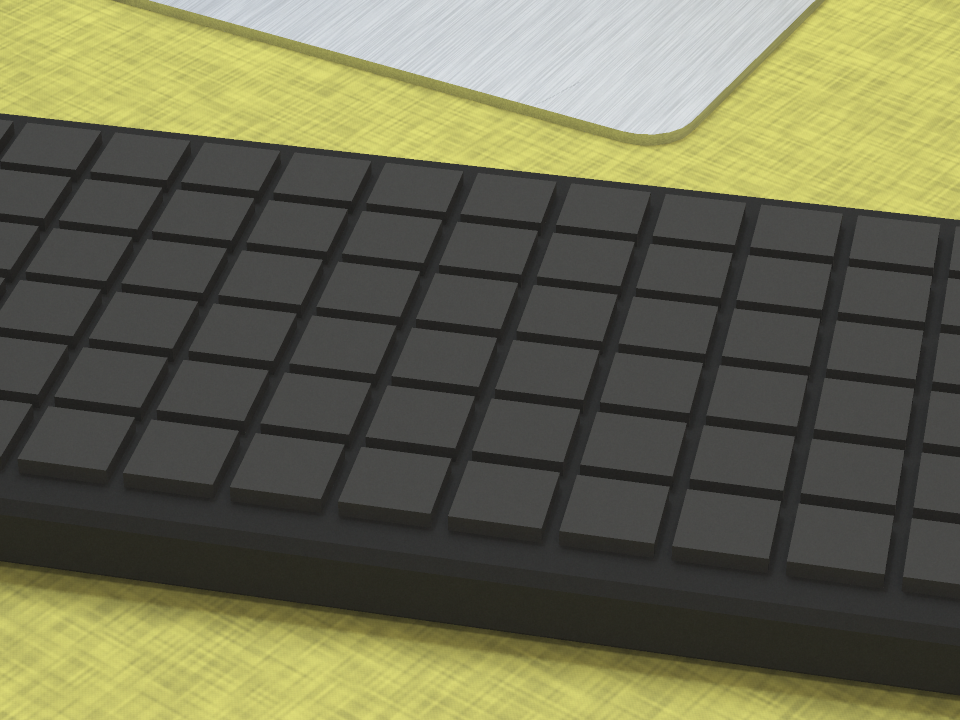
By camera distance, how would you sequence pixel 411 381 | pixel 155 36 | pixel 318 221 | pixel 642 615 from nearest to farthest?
pixel 642 615 < pixel 411 381 < pixel 318 221 < pixel 155 36

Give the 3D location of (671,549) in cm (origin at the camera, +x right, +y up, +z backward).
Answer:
(3.2, -3.2, -47.5)

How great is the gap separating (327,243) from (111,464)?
0.257 ft

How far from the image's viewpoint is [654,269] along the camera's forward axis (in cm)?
54.1

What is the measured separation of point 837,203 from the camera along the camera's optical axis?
59.3cm

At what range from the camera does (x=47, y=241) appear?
54.9 cm

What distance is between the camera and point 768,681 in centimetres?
46.9

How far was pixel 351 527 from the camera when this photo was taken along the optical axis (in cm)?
48.0

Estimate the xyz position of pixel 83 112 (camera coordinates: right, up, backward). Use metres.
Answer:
(-0.087, 0.054, -0.625)

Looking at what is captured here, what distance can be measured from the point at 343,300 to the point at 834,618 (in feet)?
0.40

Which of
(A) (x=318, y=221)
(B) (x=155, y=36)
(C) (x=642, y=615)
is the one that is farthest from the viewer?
(B) (x=155, y=36)

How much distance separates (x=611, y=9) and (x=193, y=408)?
197 mm

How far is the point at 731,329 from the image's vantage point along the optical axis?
524mm

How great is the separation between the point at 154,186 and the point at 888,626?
18.8 cm

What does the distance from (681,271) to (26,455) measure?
0.13 metres

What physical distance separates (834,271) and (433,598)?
0.386 ft

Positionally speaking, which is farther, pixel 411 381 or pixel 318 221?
pixel 318 221

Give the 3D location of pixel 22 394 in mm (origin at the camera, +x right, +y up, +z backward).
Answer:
(-81, -6, -507)

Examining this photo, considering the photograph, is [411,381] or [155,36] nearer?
[411,381]

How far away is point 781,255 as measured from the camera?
1.795 ft

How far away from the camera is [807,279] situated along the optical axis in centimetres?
53.8

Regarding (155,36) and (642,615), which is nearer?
(642,615)

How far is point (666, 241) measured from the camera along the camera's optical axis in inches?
21.69
